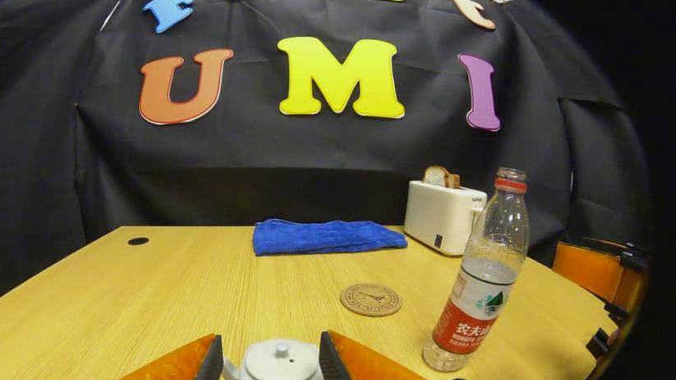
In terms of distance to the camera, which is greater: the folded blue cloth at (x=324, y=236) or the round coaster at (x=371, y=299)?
the folded blue cloth
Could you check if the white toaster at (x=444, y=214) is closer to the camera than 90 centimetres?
yes
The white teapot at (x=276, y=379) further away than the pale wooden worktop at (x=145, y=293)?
no
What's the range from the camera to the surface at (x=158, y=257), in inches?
15 inches
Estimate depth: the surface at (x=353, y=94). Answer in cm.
67 centimetres
